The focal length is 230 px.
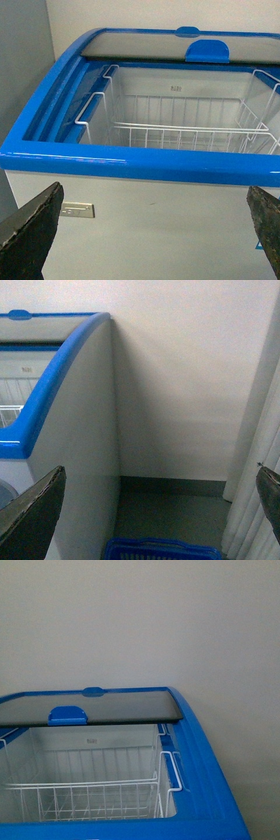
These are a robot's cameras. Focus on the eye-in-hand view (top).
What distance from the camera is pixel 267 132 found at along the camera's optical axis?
56.5cm

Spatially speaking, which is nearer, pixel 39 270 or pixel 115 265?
pixel 39 270

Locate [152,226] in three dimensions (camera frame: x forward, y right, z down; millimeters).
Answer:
(283, 15, 106)

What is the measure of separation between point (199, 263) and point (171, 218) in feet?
0.32

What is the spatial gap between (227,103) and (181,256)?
0.56 m

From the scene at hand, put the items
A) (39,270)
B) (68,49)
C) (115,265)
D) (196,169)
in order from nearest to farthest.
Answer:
(39,270) → (196,169) → (115,265) → (68,49)

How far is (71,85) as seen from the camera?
0.38m

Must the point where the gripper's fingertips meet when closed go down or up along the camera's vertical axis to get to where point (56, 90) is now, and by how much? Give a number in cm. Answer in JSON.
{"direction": "up", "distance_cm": 9.6}

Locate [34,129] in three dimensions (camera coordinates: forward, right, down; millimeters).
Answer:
(276, -127, -12)

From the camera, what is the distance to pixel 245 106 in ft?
2.31

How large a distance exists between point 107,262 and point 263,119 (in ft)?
1.67

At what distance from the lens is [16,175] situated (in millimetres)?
257

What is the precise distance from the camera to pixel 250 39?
62.7 cm

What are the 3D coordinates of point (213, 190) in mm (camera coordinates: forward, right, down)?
(251, 79, 55)

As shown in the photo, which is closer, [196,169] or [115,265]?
[196,169]

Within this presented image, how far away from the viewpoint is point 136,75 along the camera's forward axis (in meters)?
0.71

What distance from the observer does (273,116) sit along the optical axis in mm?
560

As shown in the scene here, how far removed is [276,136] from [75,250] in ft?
1.60

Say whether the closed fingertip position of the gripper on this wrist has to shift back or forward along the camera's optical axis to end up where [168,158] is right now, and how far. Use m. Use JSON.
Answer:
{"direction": "forward", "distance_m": 0.138}

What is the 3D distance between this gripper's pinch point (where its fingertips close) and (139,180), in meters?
0.15

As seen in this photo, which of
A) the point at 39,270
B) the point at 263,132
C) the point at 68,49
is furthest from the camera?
the point at 263,132

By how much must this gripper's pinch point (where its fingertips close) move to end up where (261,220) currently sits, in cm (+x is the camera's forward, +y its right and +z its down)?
(-1.0, 4.1, 0.9)

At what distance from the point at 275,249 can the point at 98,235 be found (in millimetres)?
250

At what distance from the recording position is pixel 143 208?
268 millimetres

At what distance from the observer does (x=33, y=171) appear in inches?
9.92

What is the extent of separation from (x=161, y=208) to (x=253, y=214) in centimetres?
17.6

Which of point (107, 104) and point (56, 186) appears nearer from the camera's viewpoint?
point (56, 186)
